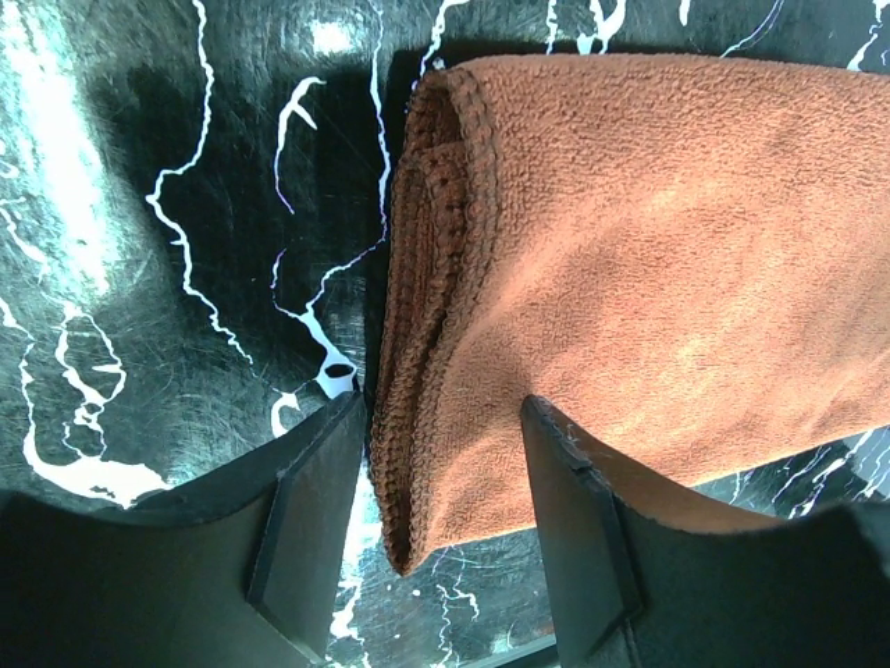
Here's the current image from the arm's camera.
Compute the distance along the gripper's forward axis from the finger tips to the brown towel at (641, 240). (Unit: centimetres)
2.2
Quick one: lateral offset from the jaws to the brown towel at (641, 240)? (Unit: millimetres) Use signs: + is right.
49
